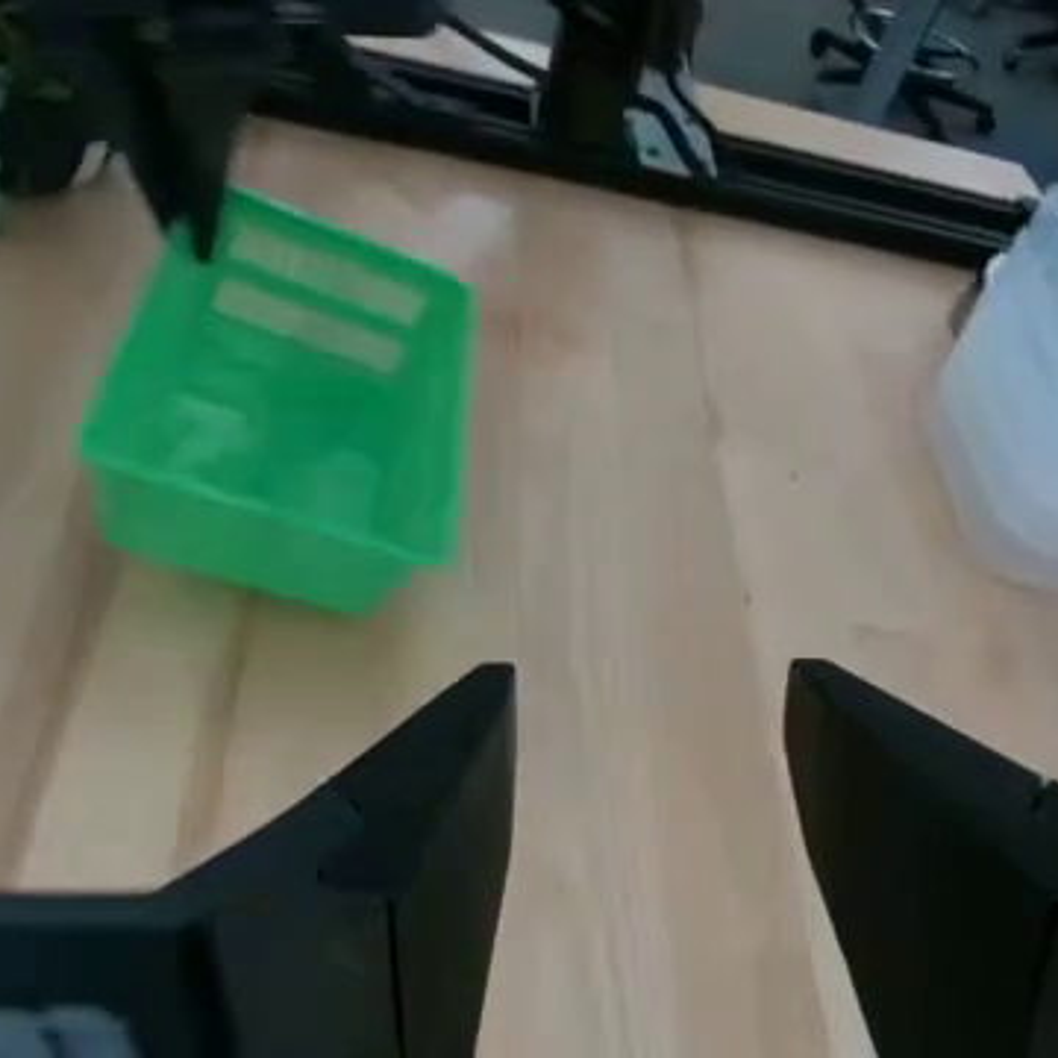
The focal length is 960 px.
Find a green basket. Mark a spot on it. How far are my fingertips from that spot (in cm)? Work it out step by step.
Where the fingertips would meet: pixel (649, 699), depth: about 10.9 cm
Green basket: pixel (274, 436), depth: about 37.5 cm
Ahead = object depth - fingertip depth = 37.5 - 10.9 = 26.6 cm
Right of the fingertips: about -12.1 cm
Down from the fingertips: about -5.8 cm
Total distance = sqrt(ahead^2 + right^2 + down^2) = sqrt(26.6^2 + (-12.1)^2 + (-5.8)^2) = 29.8 cm
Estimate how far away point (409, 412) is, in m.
0.38
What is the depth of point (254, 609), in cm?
32.6
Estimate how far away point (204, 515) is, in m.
0.29
